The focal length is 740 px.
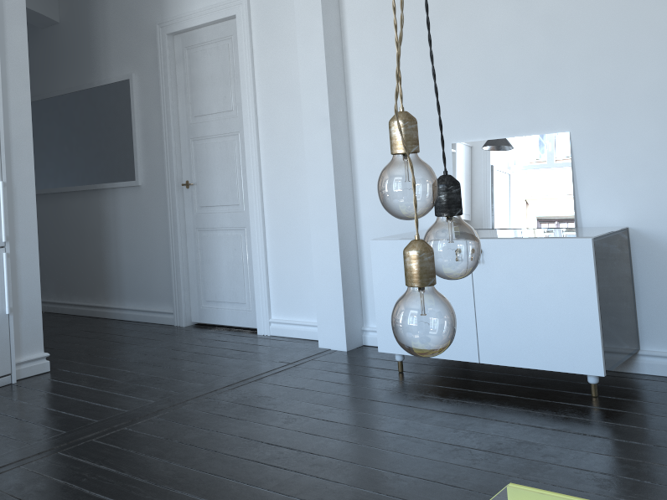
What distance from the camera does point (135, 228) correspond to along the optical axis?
625cm

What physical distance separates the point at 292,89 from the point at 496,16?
156 centimetres

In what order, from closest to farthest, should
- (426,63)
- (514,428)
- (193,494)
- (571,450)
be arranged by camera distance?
1. (193,494)
2. (571,450)
3. (514,428)
4. (426,63)

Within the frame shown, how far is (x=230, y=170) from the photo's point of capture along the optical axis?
5.56 meters

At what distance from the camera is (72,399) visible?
4.04 meters

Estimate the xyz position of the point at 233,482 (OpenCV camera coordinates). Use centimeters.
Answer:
(-37, 84, 282)

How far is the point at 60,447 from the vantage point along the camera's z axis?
3294 millimetres

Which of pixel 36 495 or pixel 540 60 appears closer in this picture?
pixel 36 495

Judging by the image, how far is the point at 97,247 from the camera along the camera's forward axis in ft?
21.7

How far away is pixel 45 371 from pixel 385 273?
7.42 ft

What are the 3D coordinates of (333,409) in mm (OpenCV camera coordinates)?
(-6, 739, 3603)

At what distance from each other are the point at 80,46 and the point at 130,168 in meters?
1.35

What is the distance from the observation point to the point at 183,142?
19.2 ft

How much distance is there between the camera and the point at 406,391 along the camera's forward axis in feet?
12.6

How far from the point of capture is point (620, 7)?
368cm

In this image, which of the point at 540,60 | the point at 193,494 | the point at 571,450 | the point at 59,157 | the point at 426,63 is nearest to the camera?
the point at 193,494

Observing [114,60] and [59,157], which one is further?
[59,157]

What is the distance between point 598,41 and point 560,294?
4.40 ft

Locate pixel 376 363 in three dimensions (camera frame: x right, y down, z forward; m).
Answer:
(0.25, 0.64, 4.43)

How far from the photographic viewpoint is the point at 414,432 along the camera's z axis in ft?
10.6

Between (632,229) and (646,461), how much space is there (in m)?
1.38

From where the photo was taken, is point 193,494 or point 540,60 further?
point 540,60

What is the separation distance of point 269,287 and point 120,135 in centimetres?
204
